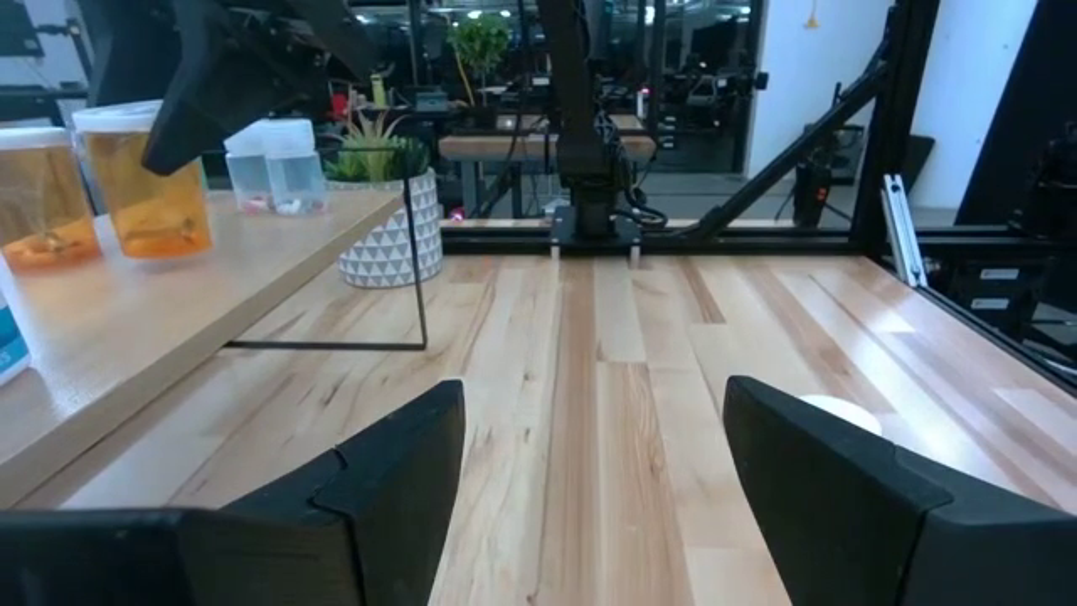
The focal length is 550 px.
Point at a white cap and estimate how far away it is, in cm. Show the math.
Position in the image: (110, 118)
Opposite edges: (75, 123), (155, 115)
Apparent size = sqrt((155 - 75)^2 + (123 - 115)^2) = 80 px
Actual size: about 3.7 cm
Distance from the camera = focal length * actual size / apparent size = 550 * 3.7 / 80 = 25.4 cm
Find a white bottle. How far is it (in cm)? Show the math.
Position in the image: (293, 160)
Opposite edges: (267, 171), (320, 161)
Apparent size = sqrt((320 - 267)^2 + (171 - 161)^2) = 54 px
Actual size: about 3.5 cm
Distance from the camera = focal length * actual size / apparent size = 550 * 3.5 / 54 = 35.6 cm
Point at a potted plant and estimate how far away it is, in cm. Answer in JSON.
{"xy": [480, 36], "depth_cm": 215.2}
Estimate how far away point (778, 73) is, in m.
3.60
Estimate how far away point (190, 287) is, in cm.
25.3
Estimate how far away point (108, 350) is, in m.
0.20
